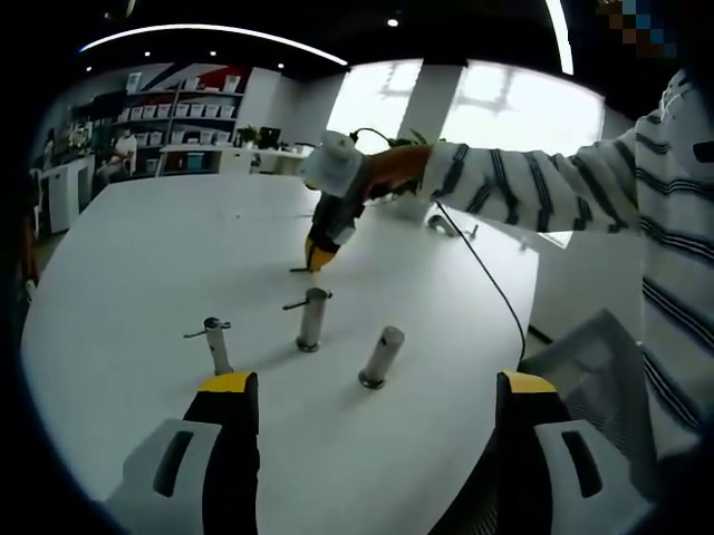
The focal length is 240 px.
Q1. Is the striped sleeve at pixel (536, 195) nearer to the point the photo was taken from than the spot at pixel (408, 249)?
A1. Yes

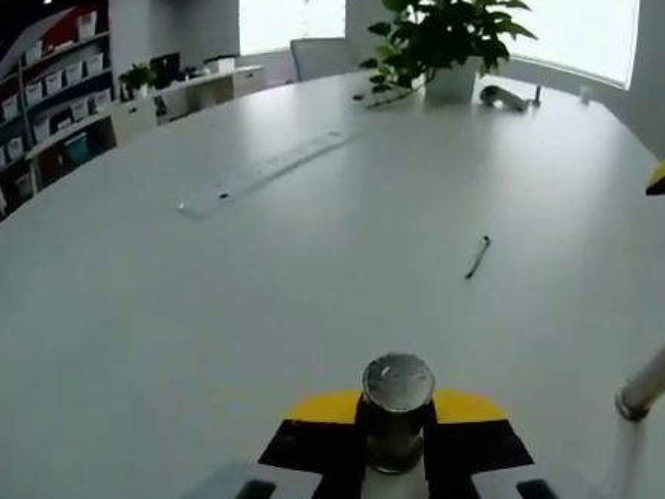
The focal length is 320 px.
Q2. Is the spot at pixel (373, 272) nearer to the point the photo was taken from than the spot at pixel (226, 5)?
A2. Yes

